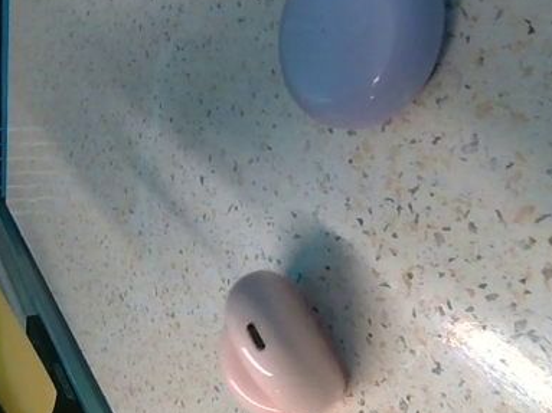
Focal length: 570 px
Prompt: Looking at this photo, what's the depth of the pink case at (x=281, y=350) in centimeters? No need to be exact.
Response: ~17 cm

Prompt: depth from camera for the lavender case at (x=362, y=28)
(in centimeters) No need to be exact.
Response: ~14 cm

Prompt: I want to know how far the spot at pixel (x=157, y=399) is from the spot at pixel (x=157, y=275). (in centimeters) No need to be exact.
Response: ~7 cm

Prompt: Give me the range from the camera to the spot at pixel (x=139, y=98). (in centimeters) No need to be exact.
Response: ~29 cm

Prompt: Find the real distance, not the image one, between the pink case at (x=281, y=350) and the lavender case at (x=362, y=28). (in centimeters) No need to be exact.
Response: ~9 cm

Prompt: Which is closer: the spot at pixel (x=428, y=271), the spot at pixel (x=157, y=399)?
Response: the spot at pixel (x=428, y=271)

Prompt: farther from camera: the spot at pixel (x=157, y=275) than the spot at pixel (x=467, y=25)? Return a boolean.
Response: true

